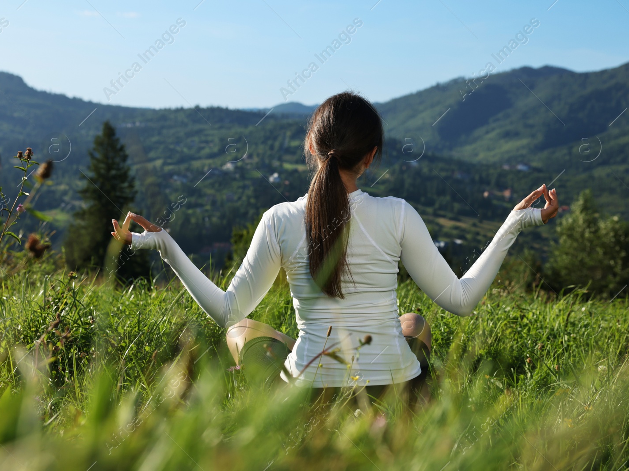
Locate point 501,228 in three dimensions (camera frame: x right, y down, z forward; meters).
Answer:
(0.79, -0.03, 2.05)

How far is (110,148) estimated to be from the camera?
1534 inches

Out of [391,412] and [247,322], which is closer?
[391,412]

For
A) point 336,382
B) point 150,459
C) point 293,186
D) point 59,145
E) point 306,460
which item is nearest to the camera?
point 150,459

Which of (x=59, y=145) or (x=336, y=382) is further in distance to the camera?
(x=59, y=145)

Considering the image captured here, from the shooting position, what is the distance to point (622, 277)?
37201mm

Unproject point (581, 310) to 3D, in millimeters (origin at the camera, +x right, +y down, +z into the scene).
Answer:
(1973, 559, 3586)

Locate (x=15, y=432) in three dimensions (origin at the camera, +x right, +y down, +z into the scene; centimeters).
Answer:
(-29, 19, 48)

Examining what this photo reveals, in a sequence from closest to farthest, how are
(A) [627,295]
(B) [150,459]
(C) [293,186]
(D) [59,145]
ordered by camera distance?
(B) [150,459], (D) [59,145], (A) [627,295], (C) [293,186]

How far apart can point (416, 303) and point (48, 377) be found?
99.9 inches

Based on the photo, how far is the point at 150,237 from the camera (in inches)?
76.2

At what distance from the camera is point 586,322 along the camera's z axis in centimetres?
336

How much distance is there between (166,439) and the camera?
1.77ft

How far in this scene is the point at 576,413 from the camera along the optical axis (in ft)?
5.49

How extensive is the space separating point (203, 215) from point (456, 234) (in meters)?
34.1

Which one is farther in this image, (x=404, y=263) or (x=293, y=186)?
(x=293, y=186)

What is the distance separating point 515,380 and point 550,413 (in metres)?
1.18

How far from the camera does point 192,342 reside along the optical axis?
266 cm

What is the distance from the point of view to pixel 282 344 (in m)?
2.30

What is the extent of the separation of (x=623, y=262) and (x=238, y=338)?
43.9 metres

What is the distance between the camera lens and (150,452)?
534 mm

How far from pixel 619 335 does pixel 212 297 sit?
276 cm

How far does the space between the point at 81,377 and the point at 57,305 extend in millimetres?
636
